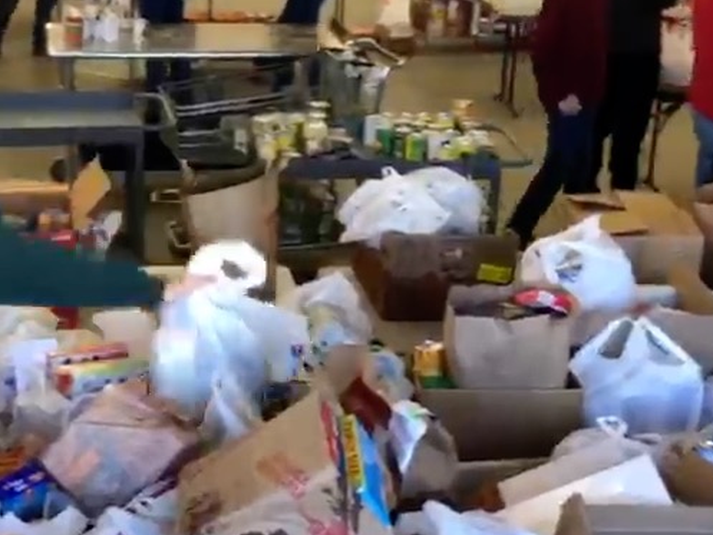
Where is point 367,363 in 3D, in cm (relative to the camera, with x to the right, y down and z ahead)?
(2, 17, 264)

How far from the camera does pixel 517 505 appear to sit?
2.44 m

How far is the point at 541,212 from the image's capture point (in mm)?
5860

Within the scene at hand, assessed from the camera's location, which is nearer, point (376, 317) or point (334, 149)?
point (376, 317)

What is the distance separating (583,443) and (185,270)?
2.57ft

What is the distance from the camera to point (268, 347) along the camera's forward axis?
8.72 feet

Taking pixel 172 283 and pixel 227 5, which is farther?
pixel 227 5

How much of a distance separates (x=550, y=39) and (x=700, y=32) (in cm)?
60

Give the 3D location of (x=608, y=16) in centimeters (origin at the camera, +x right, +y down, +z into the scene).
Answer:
(96, -95, 593)

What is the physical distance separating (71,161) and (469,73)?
397 cm

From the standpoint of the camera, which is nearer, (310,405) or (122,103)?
(310,405)

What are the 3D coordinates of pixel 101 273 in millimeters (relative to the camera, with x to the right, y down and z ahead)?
(-449, 10, 2683)

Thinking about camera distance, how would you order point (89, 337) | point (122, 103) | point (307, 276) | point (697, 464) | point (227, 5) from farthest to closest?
1. point (227, 5)
2. point (122, 103)
3. point (307, 276)
4. point (89, 337)
5. point (697, 464)

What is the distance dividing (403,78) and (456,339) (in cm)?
622

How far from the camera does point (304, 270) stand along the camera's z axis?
4531 mm

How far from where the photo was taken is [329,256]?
4.61m

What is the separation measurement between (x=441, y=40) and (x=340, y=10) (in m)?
0.87

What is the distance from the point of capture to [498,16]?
8.73 metres

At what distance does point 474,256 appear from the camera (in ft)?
11.7

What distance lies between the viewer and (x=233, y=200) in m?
3.58

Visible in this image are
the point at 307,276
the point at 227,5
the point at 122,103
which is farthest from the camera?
the point at 227,5

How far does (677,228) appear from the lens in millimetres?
3733

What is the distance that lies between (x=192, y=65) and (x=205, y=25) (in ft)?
0.84
